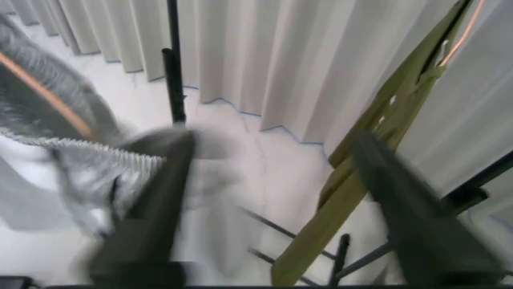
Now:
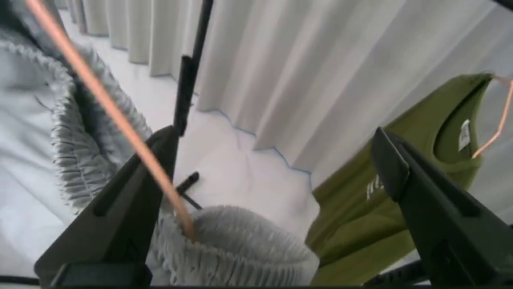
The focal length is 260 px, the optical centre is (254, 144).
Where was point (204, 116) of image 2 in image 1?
[209, 107]
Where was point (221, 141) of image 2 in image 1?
[228, 129]
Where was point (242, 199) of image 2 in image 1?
[259, 180]
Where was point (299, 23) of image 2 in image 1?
out of view
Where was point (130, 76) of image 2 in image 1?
[128, 85]
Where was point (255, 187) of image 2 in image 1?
[269, 167]
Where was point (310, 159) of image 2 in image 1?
[319, 128]
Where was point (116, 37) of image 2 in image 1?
[108, 51]
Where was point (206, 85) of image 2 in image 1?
[202, 78]
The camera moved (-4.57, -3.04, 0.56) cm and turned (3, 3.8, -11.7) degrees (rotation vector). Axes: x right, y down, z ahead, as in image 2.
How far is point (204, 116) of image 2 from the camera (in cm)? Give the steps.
Same point in image 1: (209, 107)
Lens distortion: small
Corrected for the turn = (209, 107) rotated by (-3, -3.8, 11.7) degrees = (199, 110)
Parallax in y = 110 - 116 = -6 px, too small to triangulate
Estimated depth ~ 152.9 cm
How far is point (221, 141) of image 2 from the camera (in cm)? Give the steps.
Same point in image 1: (228, 129)
Lens distortion: small
Corrected for the turn = (228, 129) rotated by (-3, -3.8, 11.7) degrees = (213, 136)
Parallax in x = 213 - 221 = -8 px, too small to triangulate
Estimated depth ~ 145.2 cm
